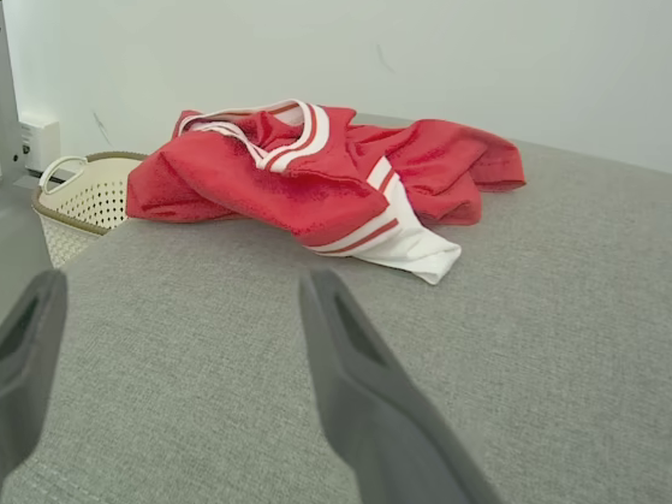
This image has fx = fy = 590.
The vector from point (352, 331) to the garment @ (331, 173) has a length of 22.3 centimetres.
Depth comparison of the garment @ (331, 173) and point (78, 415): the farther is the garment @ (331, 173).
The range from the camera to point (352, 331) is 9.3 centimetres.
